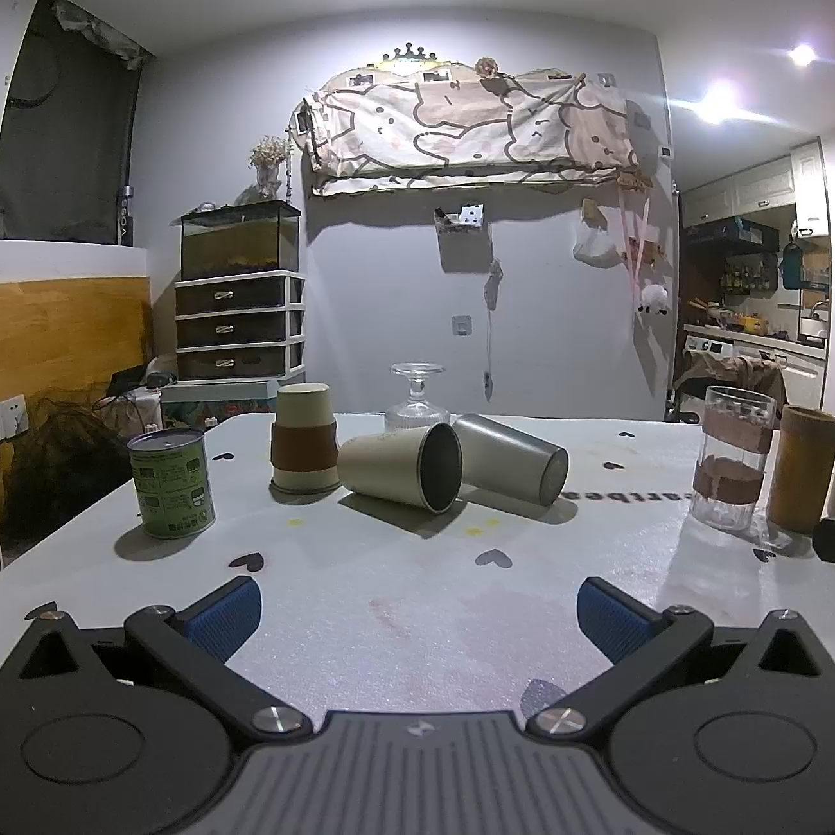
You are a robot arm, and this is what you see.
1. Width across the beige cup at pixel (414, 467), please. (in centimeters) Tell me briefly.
For the beige cup at pixel (414, 467), the width is 6.5 cm.
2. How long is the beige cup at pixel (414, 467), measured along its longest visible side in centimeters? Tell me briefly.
Measured along its longest side, the beige cup at pixel (414, 467) is about 11.5 cm.
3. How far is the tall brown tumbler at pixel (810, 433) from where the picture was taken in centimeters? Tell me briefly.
The depth of the tall brown tumbler at pixel (810, 433) is 34.8 cm.
